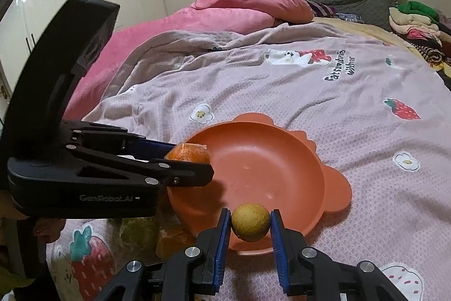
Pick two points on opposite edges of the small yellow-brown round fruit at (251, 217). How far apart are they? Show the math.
Actual size ≈ 2.4 cm
Edges: (251, 202), (251, 242)
Size in the image = 242 - 202 = 40 px
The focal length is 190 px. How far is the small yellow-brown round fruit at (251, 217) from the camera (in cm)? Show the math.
Distance = focal length * actual size / size in the image = 190 * 2.4 / 40 = 11.4 cm
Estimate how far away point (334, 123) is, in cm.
21.7
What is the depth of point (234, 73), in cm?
32.9
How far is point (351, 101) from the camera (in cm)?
24.8
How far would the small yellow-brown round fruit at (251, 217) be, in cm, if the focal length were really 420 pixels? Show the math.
Distance = focal length * actual size / size in the image = 420 * 2.4 / 40 = 25.2 cm
